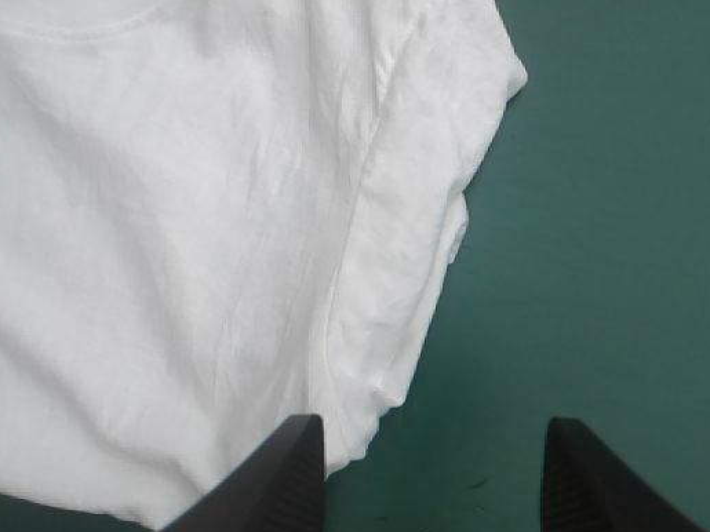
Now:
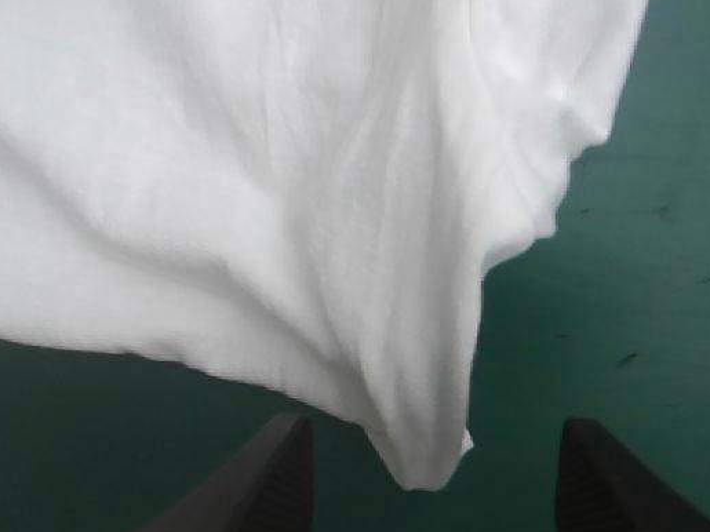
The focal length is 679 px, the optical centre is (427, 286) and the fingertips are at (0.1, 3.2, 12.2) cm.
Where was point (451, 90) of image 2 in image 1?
[313, 378]
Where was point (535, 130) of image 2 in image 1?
[356, 401]
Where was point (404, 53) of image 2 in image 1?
[295, 351]
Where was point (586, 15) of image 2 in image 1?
[390, 340]
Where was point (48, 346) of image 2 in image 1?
[54, 506]
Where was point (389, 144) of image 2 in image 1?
[279, 401]
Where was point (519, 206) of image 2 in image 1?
[340, 442]
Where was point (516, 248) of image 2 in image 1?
[340, 464]
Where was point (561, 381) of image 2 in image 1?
out of view
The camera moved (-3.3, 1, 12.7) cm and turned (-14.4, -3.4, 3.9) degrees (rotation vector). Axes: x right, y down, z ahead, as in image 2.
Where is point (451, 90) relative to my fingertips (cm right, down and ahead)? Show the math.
Match in image 1: (313, 378)
Lens distortion: small
With the camera's turn undone = (313, 378) rotated by (14.4, 3.4, -3.9) degrees = (355, 213)
Disparity in y = 213 − 90 = 123 px
Pixels from centre = 213 − 286 = -73 px
Depth = (focal length × move down − pixels from centre × move ahead) ÷ disparity = (679 × 1 − (-73) × 12.7) ÷ 123 = (679 − (-927.1)) ÷ 123 = 1606.1 ÷ 123 = 13.1 cm
Right of the camera = (x − centre x) × depth ÷ focal length = (451 − 427) × 13.1 ÷ 679 = 0.5 cm
Down from the camera = (y − centre y) × depth ÷ focal length = (90 − 286) × 13.1 ÷ 679 = -3.8 cm
Offset = (right, down, depth) − fingertips = (0.5, -3.8, 13.1) − (0.1, 3.2, 12.2) = (0.4, -7.0, 0.9) cm
If I closed now, would that point be between the fingertips? no
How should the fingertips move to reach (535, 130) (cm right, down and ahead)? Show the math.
Match in image 1: (356, 401)
Lens distortion: small
With the camera's turn undone = (356, 401) rotated by (14.4, 3.4, -3.9) degrees = (399, 232)
Disparity in x = 399 − 535 = -136 px
Pixels from centre = 399 − 427 = -28 px
Depth = (focal length × move right − pixels from centre × move ahead) ÷ disparity = (679 × (-3.3) − (-28) × 12.7) ÷ (-136) = (-2240.7 − (-355.6)) ÷ (-136) = -1885.1 ÷ (-136) = 13.9 cm
Right of the camera = (x − centre x) × depth ÷ focal length = (535 − 427) × 13.9 ÷ 679 = 2.2 cm
Down from the camera = (y − centre y) × depth ÷ focal length = (130 − 286) × 13.9 ÷ 679 = -3.2 cm
Offset = (right, down, depth) − fingertips = (2.2, -3.2, 13.9) − (0.1, 3.2, 12.2) = (2.1, -6.4, 1.7) cm
If I closed now, would that point be between the fingertips? no
